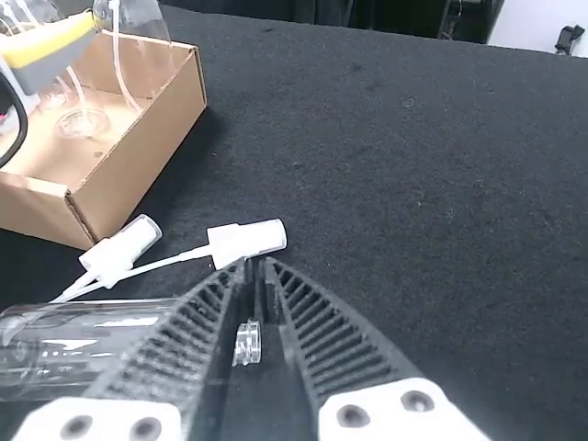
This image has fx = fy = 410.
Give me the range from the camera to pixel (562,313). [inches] It's about 8.3 in away.
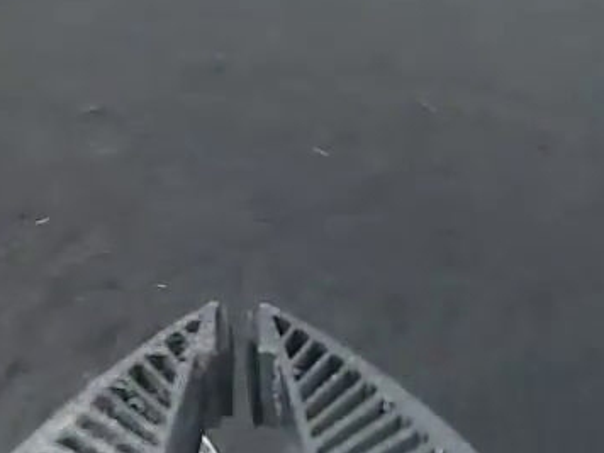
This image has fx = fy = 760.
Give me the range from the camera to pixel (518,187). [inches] It's about 9.8 in away.
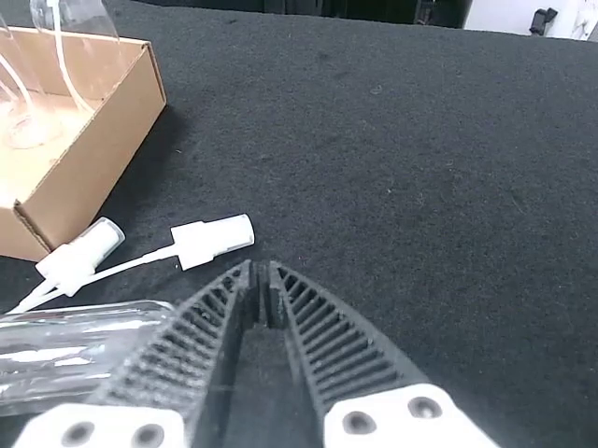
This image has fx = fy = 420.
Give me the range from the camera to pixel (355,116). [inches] It's about 12.8 in away.
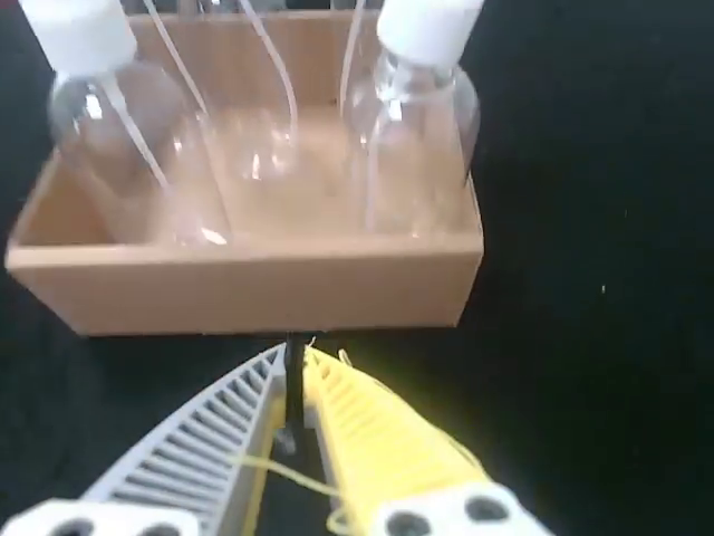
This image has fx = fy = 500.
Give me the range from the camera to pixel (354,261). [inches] It's about 7.4 in away.
